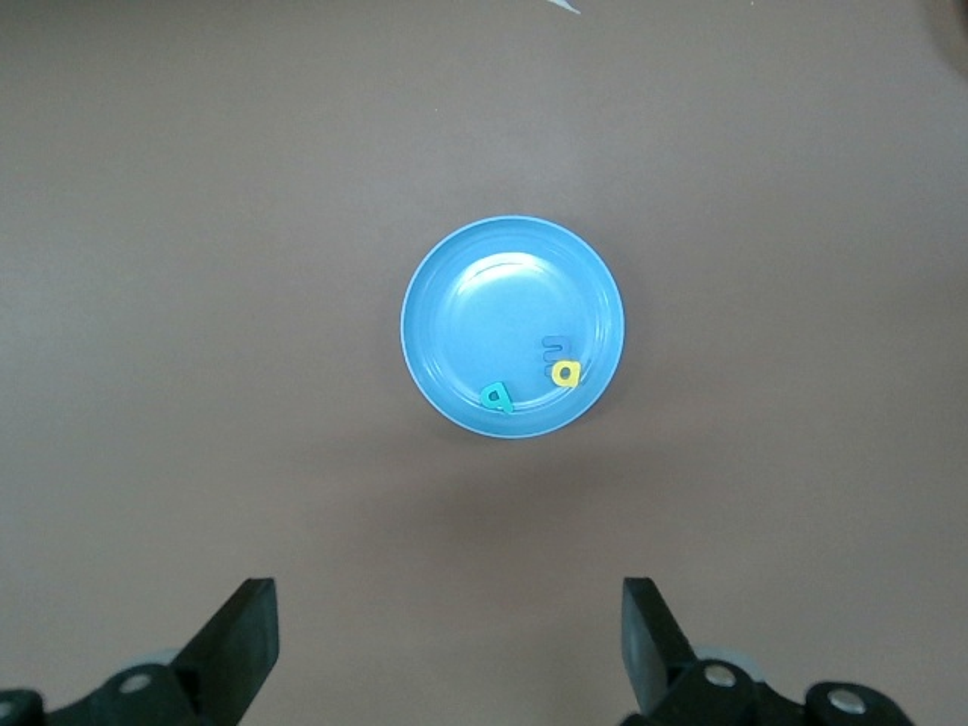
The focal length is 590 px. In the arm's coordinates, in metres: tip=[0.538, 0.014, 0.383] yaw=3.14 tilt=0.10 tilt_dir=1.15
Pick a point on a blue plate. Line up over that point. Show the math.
Blue plate: at (471, 295)
Where the gripper would land: (494, 364)
Error right in the image ≈ -0.020 m
Error up in the image ≈ 0.062 m
Image right, in the arm's axes = (cos(yaw), sin(yaw)) = (cos(3.14), sin(3.14)) = (-1.000, 0.002)
Image up, in the arm's axes = (-sin(yaw), cos(yaw)) = (-0.002, -1.000)
Move = error right · image right + error up · image up = -0.020 · (-1.000, 0.002) + 0.062 · (-0.002, -1.000) = (0.020, -0.062) m
New position = tip + move = (0.538, 0.014) + (0.020, -0.062) = (0.558, -0.048) m
Distance to move = √(0.020² + (-0.062)²) = 0.065 m
Lined up to begin with (within 0.02 m)? 0.065 ≥ 0.02, so no
